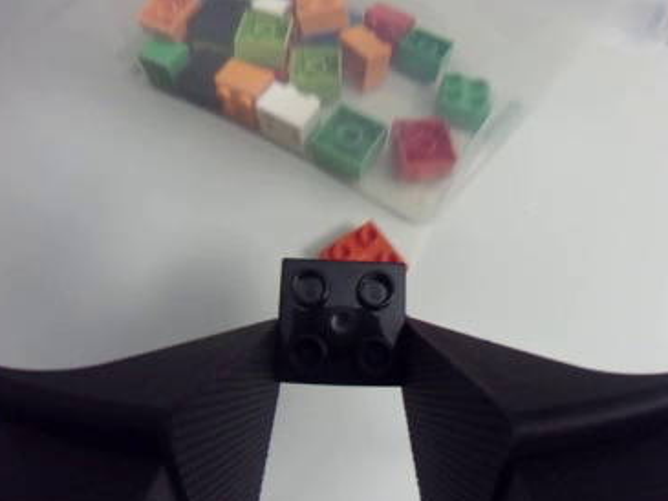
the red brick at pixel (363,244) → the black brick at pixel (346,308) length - 11 centimeters.
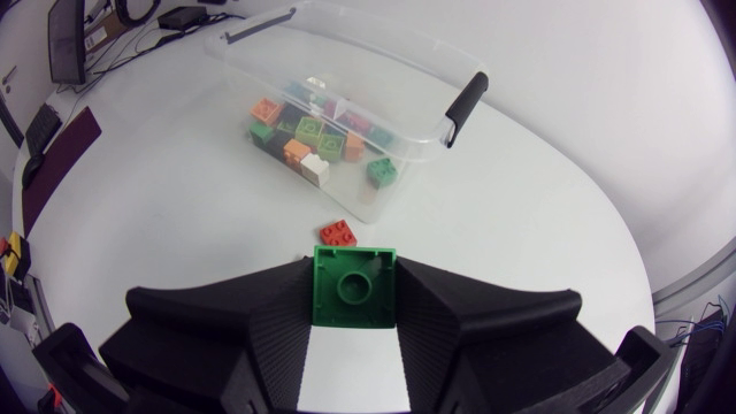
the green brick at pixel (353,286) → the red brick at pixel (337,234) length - 20 centimeters.
